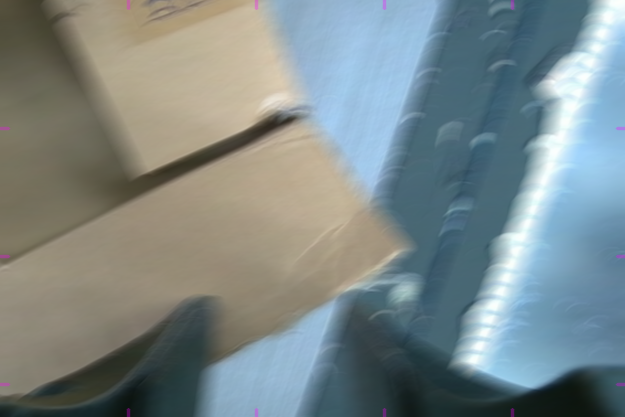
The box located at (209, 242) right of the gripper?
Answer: no
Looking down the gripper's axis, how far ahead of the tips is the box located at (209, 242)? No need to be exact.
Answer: about 32 millimetres
